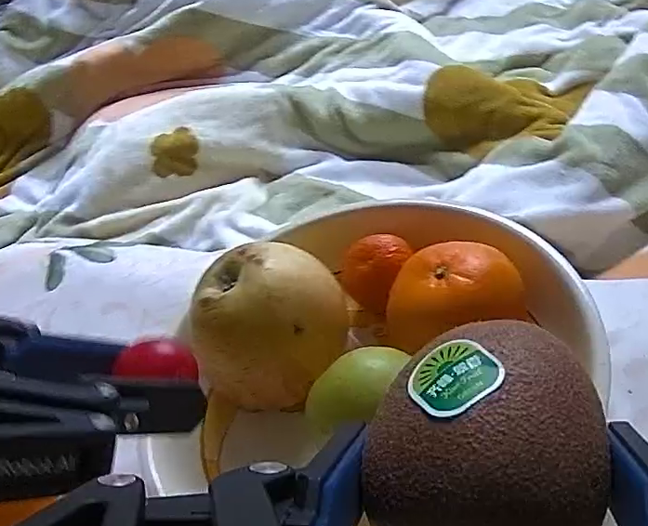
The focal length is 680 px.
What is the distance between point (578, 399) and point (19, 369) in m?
0.204

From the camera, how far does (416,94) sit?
2.317ft

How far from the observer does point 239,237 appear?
0.697 m

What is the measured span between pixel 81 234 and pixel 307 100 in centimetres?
30.4

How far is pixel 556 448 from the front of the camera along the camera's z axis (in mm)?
108

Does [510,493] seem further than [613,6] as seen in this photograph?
No

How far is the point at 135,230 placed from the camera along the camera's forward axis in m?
0.776

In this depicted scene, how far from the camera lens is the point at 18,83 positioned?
3.202 ft

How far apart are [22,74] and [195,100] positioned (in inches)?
14.86

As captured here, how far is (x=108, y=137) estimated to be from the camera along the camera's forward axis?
83.5cm

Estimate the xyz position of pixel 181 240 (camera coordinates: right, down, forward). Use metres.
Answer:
(-0.154, -0.024, 0.738)

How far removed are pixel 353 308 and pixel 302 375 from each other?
0.059 metres

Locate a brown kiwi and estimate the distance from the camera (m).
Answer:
[487,453], 0.109 m

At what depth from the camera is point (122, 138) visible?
32.28 inches

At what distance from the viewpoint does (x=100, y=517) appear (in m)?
0.088

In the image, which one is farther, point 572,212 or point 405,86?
point 405,86

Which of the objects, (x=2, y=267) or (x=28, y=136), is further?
(x=28, y=136)

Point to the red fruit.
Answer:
[159, 358]

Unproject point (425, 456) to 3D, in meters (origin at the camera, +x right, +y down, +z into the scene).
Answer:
(0.016, 0.033, 0.113)
